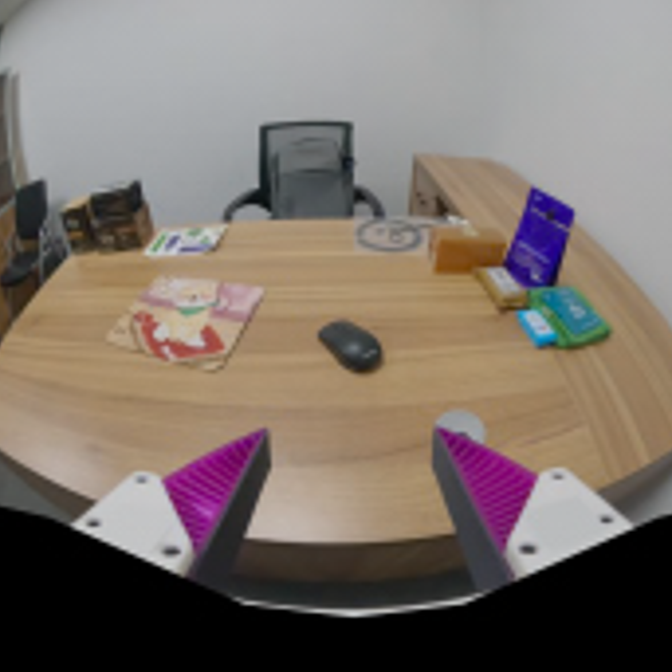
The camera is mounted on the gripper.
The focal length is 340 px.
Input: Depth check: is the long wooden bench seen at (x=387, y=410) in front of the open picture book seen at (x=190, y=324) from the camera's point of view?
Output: yep
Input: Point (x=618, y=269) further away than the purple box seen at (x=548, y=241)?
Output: yep
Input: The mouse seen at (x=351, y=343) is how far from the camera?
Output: 0.487 m
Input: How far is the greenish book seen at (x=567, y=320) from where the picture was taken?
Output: 0.514 m
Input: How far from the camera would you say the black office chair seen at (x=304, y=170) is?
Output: 1.288 m
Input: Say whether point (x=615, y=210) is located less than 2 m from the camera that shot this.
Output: yep
